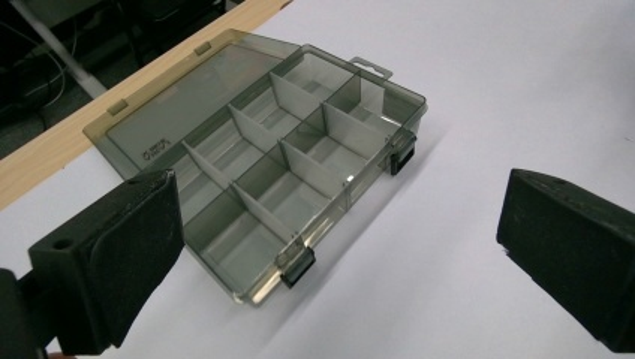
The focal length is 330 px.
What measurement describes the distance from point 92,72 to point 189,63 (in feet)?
4.350

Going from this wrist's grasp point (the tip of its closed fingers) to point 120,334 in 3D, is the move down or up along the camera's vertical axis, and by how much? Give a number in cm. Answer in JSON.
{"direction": "down", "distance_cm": 2.5}

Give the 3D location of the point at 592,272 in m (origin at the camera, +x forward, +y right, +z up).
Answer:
(0.065, 0.056, -0.019)

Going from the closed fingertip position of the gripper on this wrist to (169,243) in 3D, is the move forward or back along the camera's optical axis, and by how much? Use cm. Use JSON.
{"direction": "back", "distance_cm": 2.9}

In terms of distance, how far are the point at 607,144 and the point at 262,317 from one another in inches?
11.63

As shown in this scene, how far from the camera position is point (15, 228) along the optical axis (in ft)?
0.893

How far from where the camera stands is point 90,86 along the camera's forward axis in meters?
1.300

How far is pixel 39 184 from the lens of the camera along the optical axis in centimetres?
29.7

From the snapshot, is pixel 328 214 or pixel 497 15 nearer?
pixel 328 214

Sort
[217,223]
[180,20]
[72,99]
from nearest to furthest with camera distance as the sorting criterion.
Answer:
[217,223] → [180,20] → [72,99]

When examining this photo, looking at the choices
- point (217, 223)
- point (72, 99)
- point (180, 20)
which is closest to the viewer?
point (217, 223)

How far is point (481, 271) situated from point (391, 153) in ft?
0.328

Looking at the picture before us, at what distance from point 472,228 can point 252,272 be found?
0.159 metres

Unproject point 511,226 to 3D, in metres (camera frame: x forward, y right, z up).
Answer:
(0.088, 0.053, -0.013)

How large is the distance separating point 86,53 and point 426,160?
172.8 cm

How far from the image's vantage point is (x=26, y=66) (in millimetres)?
1396

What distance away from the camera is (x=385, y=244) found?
0.230 meters

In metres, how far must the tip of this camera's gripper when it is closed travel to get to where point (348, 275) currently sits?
0.123

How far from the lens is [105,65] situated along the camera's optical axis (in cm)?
139.3

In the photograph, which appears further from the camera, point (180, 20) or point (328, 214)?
point (180, 20)

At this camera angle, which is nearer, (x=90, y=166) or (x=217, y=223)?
(x=217, y=223)

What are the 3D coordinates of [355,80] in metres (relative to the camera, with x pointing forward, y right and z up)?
(0.274, 0.034, 0.084)

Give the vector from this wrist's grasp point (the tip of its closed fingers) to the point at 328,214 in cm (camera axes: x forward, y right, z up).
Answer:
(10.4, -0.2, -1.7)

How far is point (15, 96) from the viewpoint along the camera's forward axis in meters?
1.356

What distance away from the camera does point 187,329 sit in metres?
0.211

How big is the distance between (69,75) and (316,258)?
5.412 ft

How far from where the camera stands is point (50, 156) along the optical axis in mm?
324
